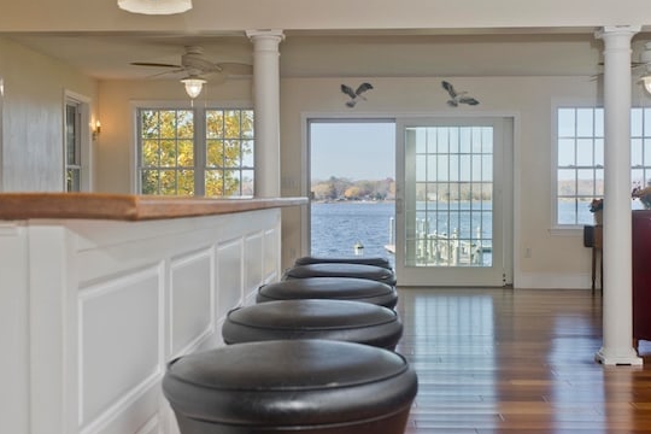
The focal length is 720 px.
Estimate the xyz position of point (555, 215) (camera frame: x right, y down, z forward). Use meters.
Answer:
(2.57, -0.02, 8.08)

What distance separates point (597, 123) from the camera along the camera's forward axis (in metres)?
8.10

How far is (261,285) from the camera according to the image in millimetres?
2951

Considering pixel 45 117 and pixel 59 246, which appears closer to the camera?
pixel 59 246

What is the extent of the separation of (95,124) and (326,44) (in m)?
3.27

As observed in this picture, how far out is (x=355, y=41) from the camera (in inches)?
238

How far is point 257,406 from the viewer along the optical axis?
1.00m

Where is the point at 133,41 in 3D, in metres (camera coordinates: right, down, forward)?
(-1.59, -1.45, 5.93)

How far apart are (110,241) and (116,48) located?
5635mm

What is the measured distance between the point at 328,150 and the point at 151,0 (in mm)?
9657

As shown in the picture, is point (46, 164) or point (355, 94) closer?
point (46, 164)

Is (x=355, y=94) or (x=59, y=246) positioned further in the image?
(x=355, y=94)

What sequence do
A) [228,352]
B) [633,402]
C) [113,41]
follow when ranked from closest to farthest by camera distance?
[228,352], [633,402], [113,41]

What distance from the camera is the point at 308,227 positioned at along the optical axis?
8.11 m

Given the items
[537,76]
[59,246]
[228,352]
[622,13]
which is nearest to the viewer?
[59,246]

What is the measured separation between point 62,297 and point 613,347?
423cm

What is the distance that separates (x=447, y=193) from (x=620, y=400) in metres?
4.65

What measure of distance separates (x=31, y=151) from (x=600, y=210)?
5560mm

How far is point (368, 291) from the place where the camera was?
2.09 metres

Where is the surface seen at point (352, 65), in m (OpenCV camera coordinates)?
(0.28, -1.55, 7.36)

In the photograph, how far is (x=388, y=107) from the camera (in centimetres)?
811

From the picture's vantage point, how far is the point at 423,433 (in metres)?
3.17

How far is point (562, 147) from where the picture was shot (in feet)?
26.6
